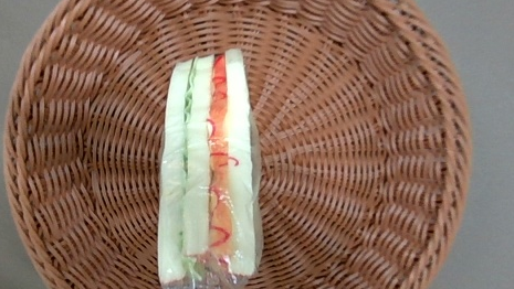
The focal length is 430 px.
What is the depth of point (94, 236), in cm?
32.0
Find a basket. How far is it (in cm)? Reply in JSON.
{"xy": [358, 120], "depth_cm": 30.1}
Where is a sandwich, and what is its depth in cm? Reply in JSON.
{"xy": [209, 175], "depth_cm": 22.3}
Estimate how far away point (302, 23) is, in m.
0.294
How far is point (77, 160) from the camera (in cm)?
31.4
